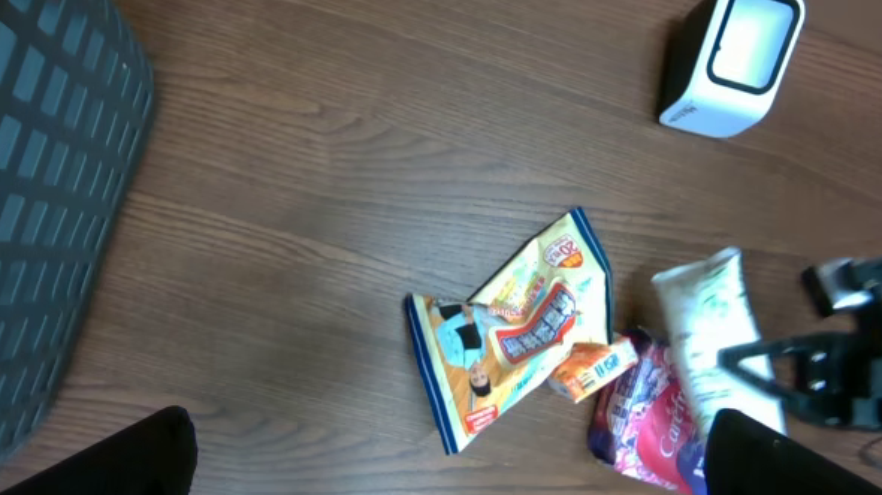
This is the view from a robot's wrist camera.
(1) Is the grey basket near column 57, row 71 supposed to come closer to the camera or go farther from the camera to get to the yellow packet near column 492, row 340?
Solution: farther
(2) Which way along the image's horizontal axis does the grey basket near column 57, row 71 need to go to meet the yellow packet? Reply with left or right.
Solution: right
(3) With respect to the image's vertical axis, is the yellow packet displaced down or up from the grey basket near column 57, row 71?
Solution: down
